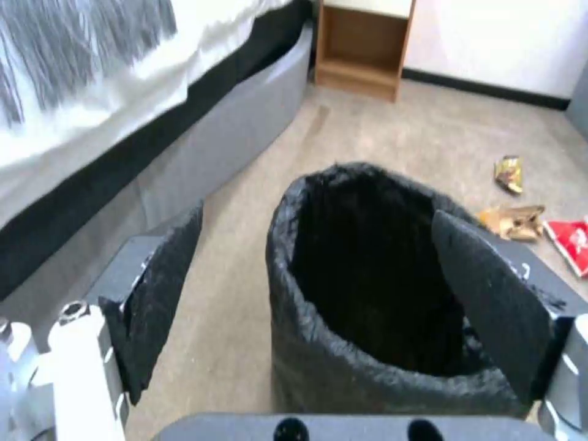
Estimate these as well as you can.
What's the distance to the surface at column 405, row 77 from the camera position (mm)? A rough figure will do. Reply in plain English.
Answer:
1657 mm, roughly.
How much depth separates the surface at column 57, row 260 from the surface at column 288, row 57 (mm)? A rough figure will do. Reply in plain English.
Answer:
I'd say 624 mm.
Distance of the surface at column 373, row 78 from the lens (mm)? A rough figure will do. Reply in plain English.
Answer:
It's 1411 mm away.
Depth to the surface at column 482, row 148, please. Use mm. A rough figure will do. Reply in plain English.
Answer:
Maybe 1162 mm.
distance camera the surface at column 407, row 294
Use mm. A rough figure will do. Reply in plain English.
Answer:
437 mm from the camera.
Say the depth of the surface at column 432, row 290. Use mm. A rough figure will do. Reply in plain English.
Answer:
Estimated at 403 mm.
dist the surface at column 57, row 260 to the surface at column 405, row 77 (mm)? A rough figure will do. Reply in plain English.
Answer:
I'd say 1678 mm.
